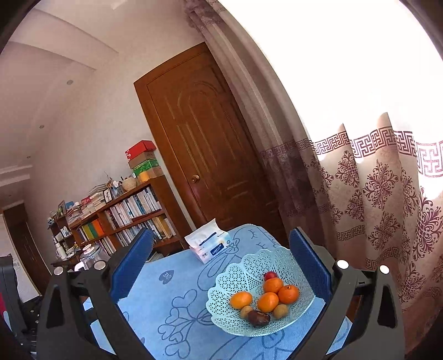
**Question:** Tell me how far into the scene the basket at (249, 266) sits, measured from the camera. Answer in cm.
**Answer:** Around 35.5 centimeters.

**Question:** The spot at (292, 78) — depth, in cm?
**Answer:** The depth is 55.5 centimeters.

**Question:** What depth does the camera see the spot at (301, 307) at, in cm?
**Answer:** 20.2 centimeters.

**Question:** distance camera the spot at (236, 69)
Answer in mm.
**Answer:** Somewhere near 872 millimeters.

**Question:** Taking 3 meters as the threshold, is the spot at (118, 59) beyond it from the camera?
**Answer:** No

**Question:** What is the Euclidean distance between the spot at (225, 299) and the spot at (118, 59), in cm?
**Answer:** Best guess: 232.0 centimeters.

